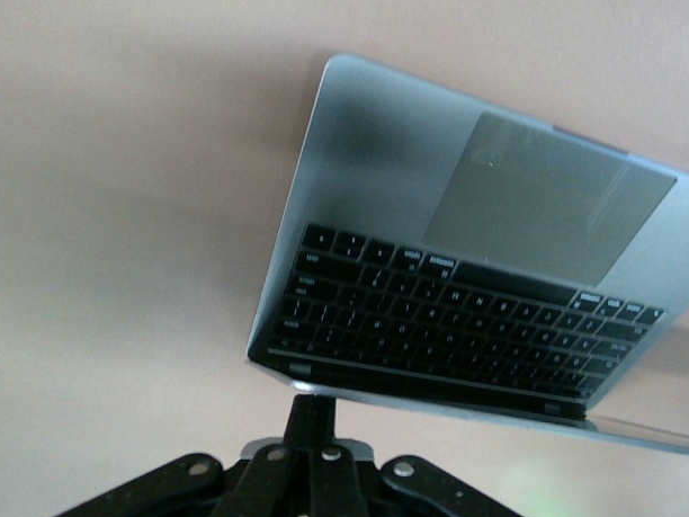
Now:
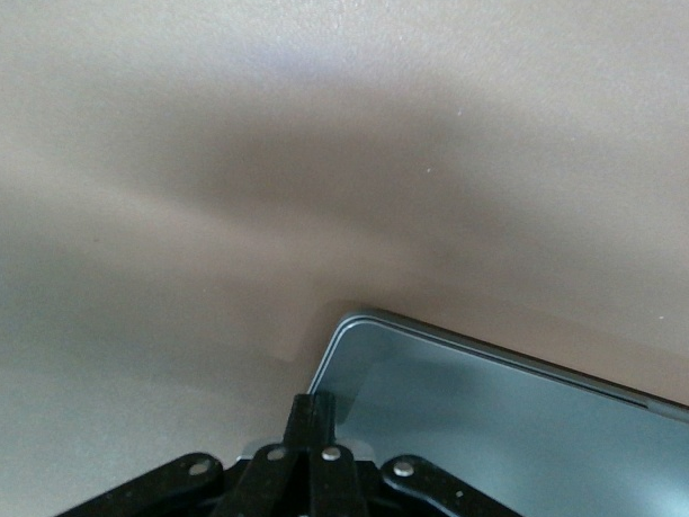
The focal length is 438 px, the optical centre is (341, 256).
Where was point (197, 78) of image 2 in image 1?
out of view
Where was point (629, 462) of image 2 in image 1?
[546, 184]
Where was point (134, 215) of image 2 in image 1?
out of view
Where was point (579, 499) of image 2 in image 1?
[512, 221]
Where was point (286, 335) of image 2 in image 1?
[288, 82]
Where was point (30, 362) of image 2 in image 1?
[104, 118]
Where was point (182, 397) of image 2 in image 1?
[216, 144]
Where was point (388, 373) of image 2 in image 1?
[364, 107]
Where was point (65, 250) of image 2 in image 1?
[125, 15]
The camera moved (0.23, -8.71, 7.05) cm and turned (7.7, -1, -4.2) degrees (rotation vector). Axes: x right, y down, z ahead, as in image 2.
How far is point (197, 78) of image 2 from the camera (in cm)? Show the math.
In image 1: out of view, so can't triangulate
Estimated depth ≈ 12.1 cm
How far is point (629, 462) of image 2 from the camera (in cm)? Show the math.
In image 1: (546, 184)
Lens distortion: small
With the camera's turn undone = (546, 184) rotated by (-7.7, 1, 4.2) degrees = (556, 258)
Parallax in y = 258 - 462 = -204 px
Pixels from centre = 258 - 256 = 2 px
Depth = (focal length · move down - pixels from centre · move ahead) / parallax = (438 · (-8.71) - 2 · 7.05) / (-204) = (-3814.98 - 14.1) / (-204) = -3829.08 / (-204) = 18.8 cm
